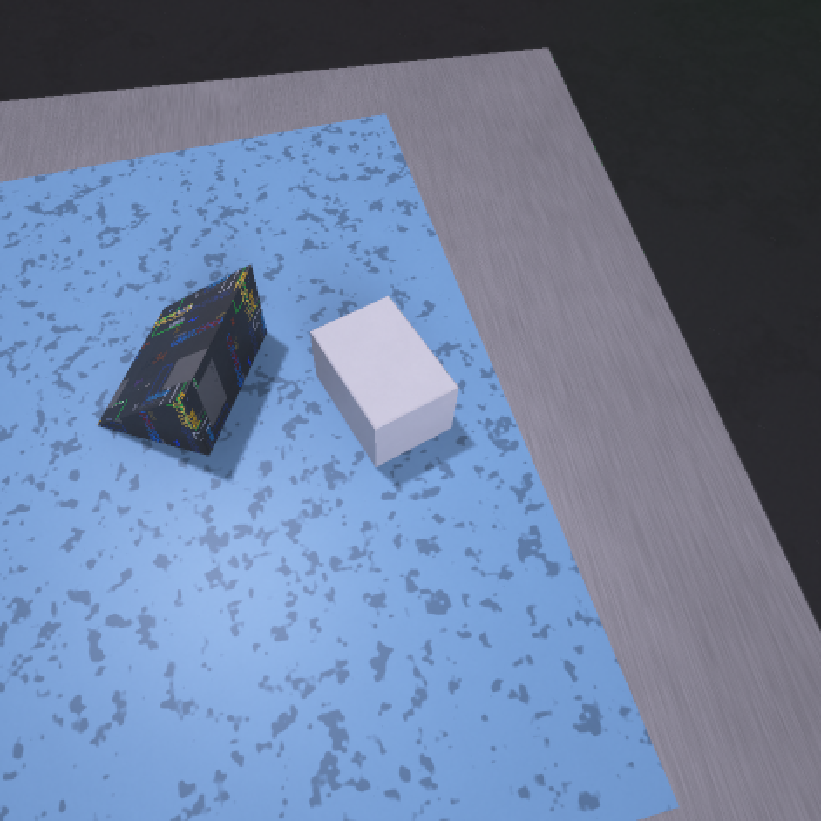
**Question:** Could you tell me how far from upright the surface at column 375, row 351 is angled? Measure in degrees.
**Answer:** ~90°

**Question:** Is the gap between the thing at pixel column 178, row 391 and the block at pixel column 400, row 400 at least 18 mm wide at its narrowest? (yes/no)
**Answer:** yes

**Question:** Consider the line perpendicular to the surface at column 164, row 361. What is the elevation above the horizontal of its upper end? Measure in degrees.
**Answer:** ~49°

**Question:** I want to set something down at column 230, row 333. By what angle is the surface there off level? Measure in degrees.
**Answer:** ~90°

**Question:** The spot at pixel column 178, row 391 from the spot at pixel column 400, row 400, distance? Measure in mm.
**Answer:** ~97 mm

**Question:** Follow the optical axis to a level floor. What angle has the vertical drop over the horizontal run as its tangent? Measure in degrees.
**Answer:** ~59°

